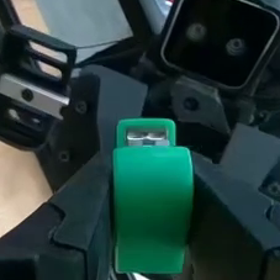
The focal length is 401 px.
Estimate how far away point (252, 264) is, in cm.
6.3
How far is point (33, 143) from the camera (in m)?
0.195
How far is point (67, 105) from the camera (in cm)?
18.0
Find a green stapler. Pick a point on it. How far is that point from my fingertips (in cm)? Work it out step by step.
Where the fingertips would meet: at (144, 165), depth ~ 11.0 cm
Green stapler: at (149, 196), depth ~ 8.9 cm
Ahead = object depth - fingertip depth = 8.9 - 11.0 = -2.1 cm
Right of the fingertips ~ 0.0 cm
Down from the fingertips ~ 0.4 cm
Straight-line distance = sqrt(ahead**2 + right**2 + down**2) = sqrt((-2.1)**2 + 0.0**2 + 0.4**2) = 2.1 cm
